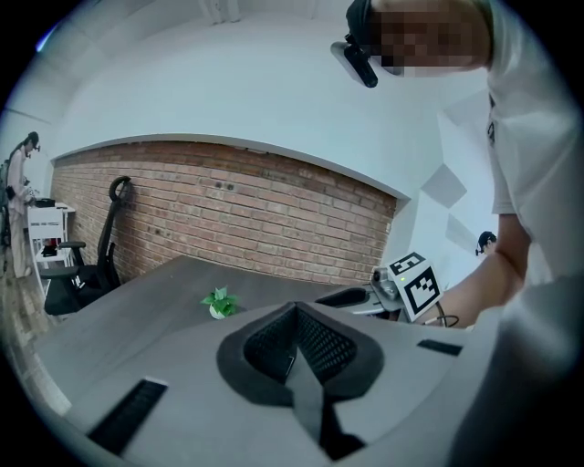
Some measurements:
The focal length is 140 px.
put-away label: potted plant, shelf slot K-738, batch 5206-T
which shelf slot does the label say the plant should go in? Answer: slot K-738
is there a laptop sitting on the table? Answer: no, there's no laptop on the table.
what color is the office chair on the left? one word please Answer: black
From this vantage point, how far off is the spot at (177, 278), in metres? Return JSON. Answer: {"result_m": 0.476}
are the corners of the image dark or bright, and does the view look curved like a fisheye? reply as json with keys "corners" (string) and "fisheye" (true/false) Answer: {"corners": "dark", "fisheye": true}
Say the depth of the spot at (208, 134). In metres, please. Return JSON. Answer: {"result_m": 0.526}
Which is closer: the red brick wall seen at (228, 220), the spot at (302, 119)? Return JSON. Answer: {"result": "spot at (302, 119)"}
